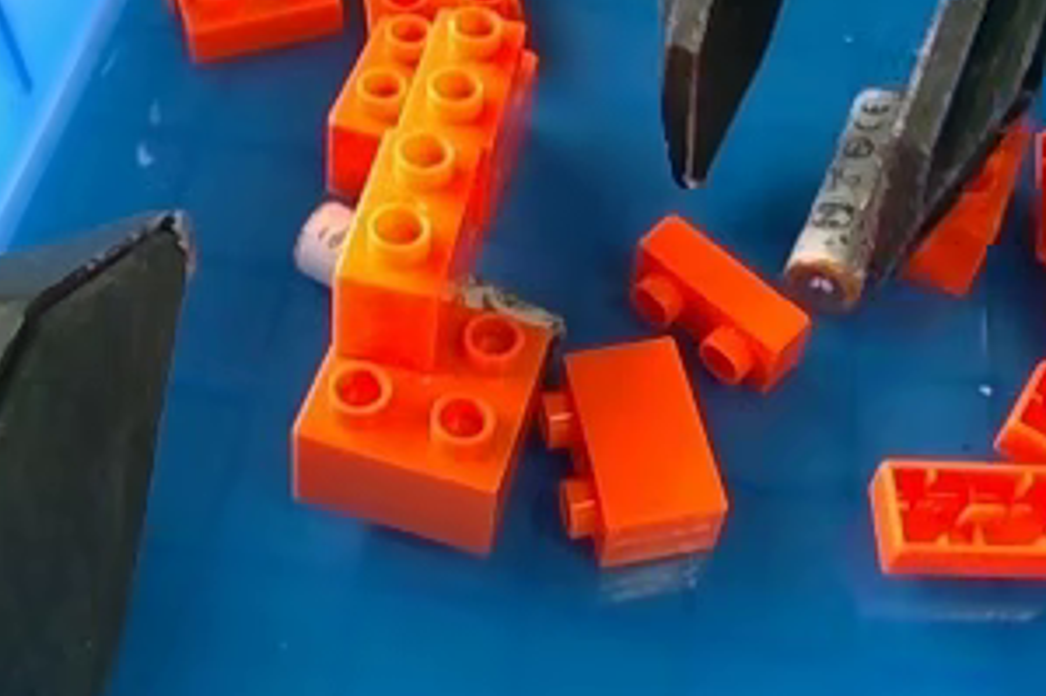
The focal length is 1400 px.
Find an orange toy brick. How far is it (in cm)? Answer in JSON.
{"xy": [645, 494], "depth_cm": 19.7}
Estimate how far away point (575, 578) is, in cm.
20.3
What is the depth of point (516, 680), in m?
0.194
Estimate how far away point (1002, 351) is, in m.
0.231
